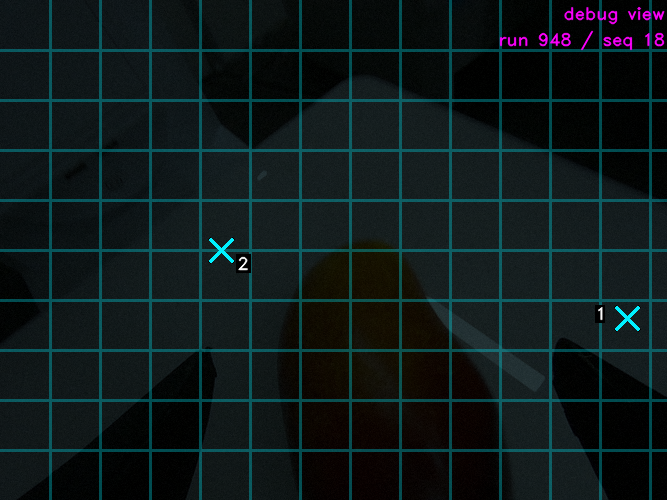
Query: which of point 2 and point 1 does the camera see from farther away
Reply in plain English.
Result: Between point 1 and point 2, the one that lies farther from the camera is point 2.
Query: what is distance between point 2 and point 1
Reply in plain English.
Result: The 3D distance between point 2 and point 1 comes to 19.1 centimetres.
